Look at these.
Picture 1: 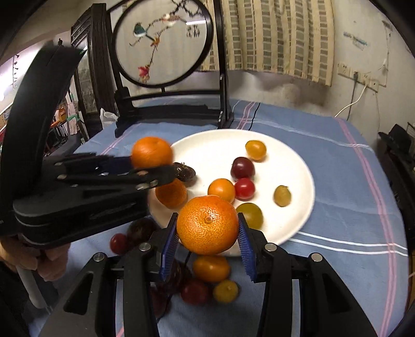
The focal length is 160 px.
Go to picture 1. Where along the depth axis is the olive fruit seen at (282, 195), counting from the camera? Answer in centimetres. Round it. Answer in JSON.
{"answer_cm": 20}
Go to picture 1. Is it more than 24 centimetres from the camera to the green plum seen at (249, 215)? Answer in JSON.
{"answer": false}
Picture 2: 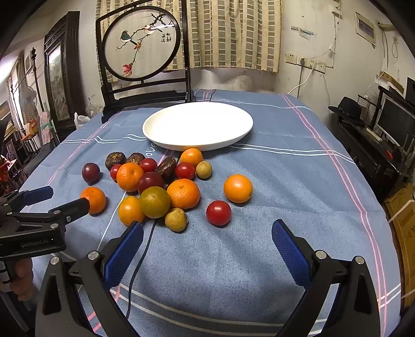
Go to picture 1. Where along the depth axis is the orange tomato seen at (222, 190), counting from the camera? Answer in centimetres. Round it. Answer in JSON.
{"answer_cm": 20}
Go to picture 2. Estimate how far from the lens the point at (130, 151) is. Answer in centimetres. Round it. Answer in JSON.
{"answer_cm": 32}
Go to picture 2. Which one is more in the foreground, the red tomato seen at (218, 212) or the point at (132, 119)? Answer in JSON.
{"answer": "red tomato seen at (218, 212)"}
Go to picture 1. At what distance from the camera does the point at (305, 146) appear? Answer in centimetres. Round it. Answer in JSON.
{"answer_cm": 32}
